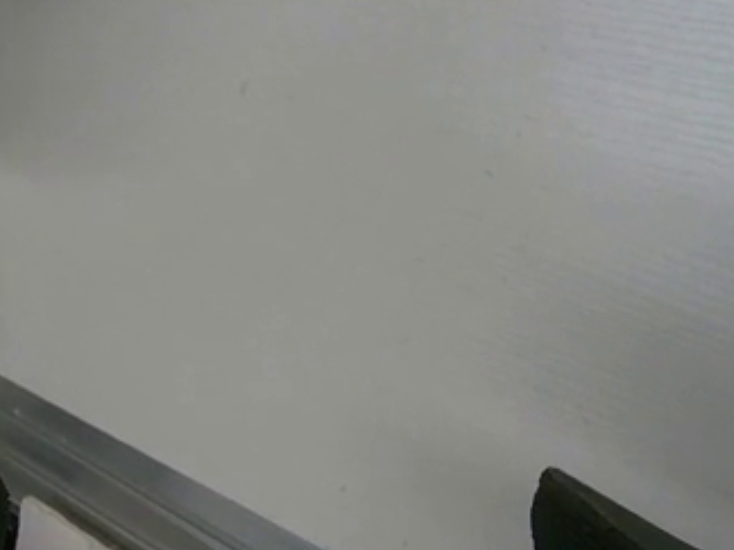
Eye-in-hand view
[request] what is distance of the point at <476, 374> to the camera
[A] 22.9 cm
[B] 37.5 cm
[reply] B
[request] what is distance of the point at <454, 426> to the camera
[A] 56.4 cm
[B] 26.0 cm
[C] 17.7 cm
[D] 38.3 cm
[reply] D
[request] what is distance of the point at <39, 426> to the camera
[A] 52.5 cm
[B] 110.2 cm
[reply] A
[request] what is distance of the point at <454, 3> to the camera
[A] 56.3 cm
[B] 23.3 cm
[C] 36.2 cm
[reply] C
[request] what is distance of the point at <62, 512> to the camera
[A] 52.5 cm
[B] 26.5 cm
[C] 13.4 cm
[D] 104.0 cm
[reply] A
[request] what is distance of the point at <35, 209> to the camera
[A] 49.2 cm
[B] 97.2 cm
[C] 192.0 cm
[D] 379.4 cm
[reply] A
